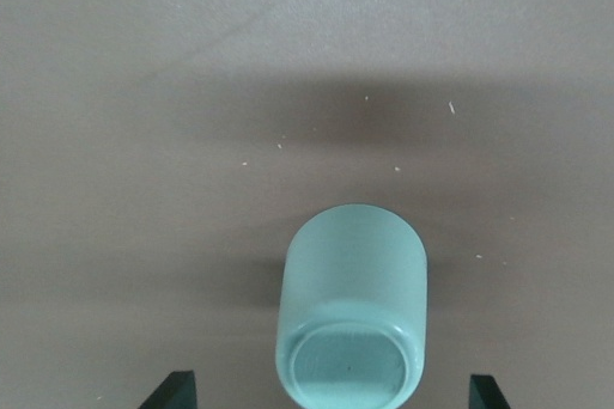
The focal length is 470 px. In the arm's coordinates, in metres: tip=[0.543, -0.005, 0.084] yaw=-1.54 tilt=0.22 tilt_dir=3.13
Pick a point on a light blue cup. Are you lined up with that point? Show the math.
Light blue cup: pixel (353, 301)
Spot straight below the gripper: (338, 371)
Offset right in the image: about 0.006 m
Offset up in the image: about 0.026 m
Image right, in the arm's axes = (cos(yaw), sin(yaw)) = (cos(-1.54), sin(-1.54)) = (0.031, -1.000)
Image up, in the arm's axes = (-sin(yaw), cos(yaw)) = (1.000, 0.031)
Move = offset right * image right + offset up * image up = 0.006 * (0.031, -1.000) + 0.026 * (1.000, 0.031) = (0.026, -0.005) m
Target = tip + move = (0.543, -0.005) + (0.026, -0.005) = (0.569, -0.010) m
Length of the move = sqrt(0.026^2 + (-0.005)^2) = 0.026 m
Lined up (within 0.02 m)? 0.026 >= 0.02, so no
